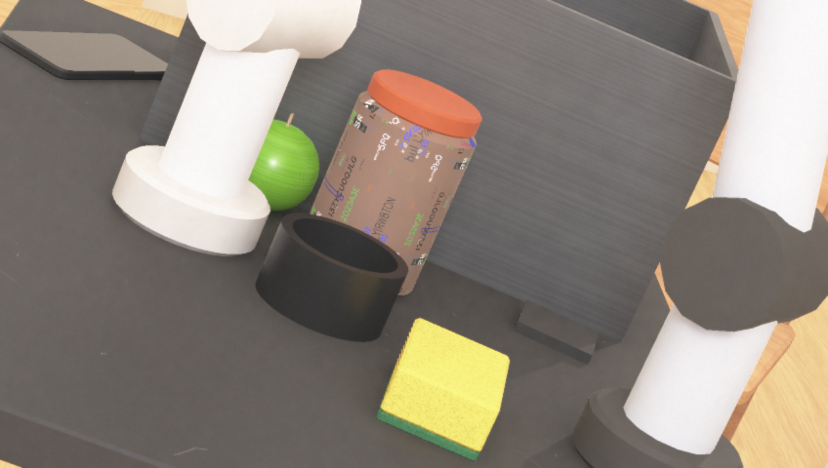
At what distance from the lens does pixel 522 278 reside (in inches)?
63.40

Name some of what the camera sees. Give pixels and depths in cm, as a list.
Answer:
- jar (399, 164): 144.5 cm

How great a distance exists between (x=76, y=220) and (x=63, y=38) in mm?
392

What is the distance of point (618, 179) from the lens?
1584 millimetres

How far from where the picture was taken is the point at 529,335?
1.539 m

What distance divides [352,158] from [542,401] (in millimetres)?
212

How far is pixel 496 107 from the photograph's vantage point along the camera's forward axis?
1.575m

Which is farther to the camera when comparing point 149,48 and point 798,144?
point 149,48

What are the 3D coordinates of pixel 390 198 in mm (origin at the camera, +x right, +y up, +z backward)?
(-16, 25, -1452)

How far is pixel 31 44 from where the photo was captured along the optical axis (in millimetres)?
1689

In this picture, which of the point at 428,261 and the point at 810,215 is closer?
the point at 810,215

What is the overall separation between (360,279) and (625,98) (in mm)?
305

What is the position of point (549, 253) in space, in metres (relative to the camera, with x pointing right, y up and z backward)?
(0.103, -0.015, -1.604)

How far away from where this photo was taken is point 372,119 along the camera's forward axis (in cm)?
144.9

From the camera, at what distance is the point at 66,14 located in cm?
184.7

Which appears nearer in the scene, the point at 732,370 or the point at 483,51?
the point at 732,370

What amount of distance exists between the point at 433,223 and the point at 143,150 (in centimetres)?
20.8

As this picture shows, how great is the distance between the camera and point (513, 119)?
157.7 cm
